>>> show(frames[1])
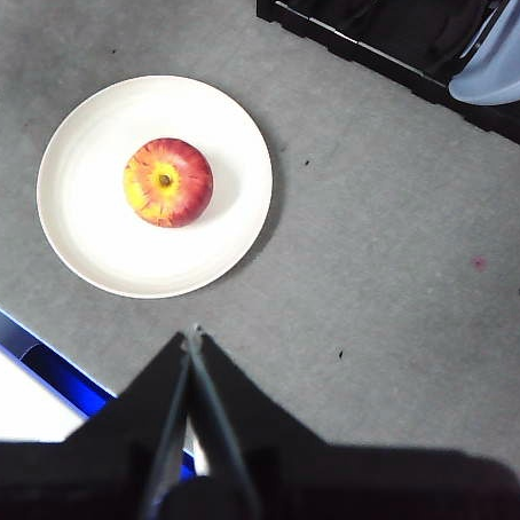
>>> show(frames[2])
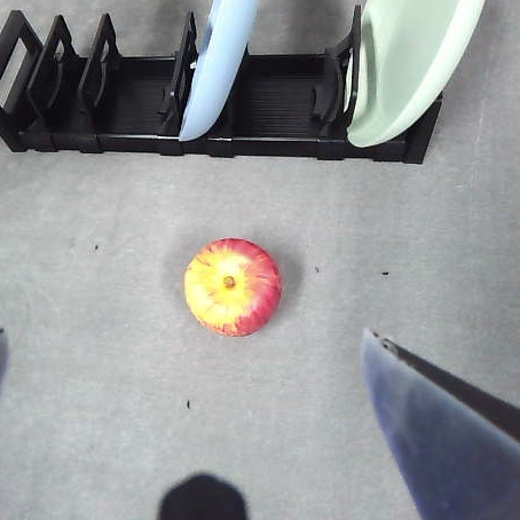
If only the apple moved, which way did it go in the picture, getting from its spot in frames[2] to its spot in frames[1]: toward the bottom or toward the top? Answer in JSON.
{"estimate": "toward the top"}
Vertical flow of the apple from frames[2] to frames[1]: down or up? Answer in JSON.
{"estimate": "up"}
